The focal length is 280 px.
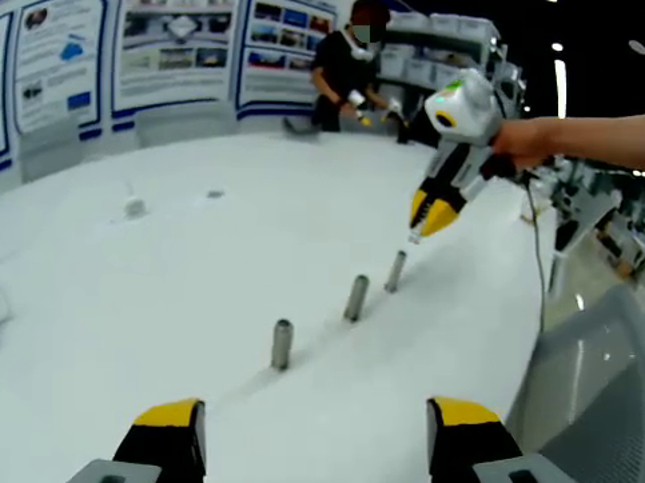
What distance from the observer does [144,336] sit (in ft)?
0.765

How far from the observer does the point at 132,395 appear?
17.6cm

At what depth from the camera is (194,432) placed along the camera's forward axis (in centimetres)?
6.8

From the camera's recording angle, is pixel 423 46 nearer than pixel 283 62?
No

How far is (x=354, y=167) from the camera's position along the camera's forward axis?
863mm

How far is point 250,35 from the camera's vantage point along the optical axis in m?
1.810

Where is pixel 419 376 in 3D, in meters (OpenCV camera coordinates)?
(0.099, 0.132, 0.247)

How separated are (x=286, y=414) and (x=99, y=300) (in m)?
0.255

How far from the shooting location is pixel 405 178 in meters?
0.872

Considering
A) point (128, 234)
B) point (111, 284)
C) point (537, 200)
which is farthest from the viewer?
point (537, 200)

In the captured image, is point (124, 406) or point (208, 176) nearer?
point (124, 406)

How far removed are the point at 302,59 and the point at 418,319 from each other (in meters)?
2.653

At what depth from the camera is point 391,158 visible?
110.6 cm

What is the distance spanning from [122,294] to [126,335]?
6.8 centimetres

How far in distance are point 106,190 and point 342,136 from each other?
43.82 inches

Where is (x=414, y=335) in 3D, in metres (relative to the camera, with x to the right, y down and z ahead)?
(0.105, 0.104, 0.296)

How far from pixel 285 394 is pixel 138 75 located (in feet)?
7.148

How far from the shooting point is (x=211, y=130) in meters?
1.036

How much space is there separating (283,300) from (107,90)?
81.32 inches

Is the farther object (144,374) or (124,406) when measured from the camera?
(144,374)

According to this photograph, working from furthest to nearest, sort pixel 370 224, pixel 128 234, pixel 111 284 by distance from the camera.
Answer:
pixel 370 224 → pixel 128 234 → pixel 111 284

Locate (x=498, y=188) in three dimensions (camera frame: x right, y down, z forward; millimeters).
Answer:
(825, -267, 1134)

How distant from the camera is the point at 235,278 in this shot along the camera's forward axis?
0.335 meters
